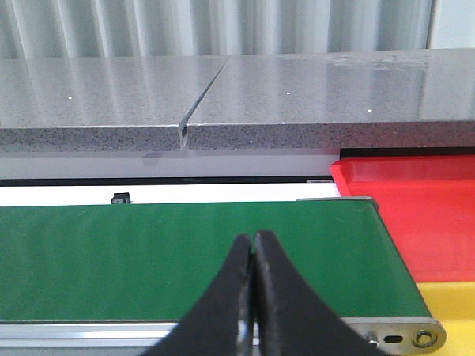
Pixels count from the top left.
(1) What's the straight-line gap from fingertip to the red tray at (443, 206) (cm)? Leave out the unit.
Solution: 42.9
